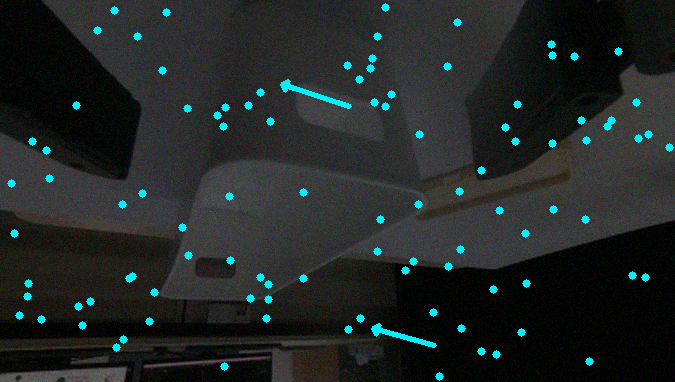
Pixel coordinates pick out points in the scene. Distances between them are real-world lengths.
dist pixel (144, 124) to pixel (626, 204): 55cm.
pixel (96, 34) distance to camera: 18cm.
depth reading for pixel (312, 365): 440cm.
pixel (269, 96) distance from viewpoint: 13cm.
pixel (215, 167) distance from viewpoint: 12cm.
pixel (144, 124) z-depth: 25cm.
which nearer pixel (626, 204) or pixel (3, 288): Pixel (626, 204).
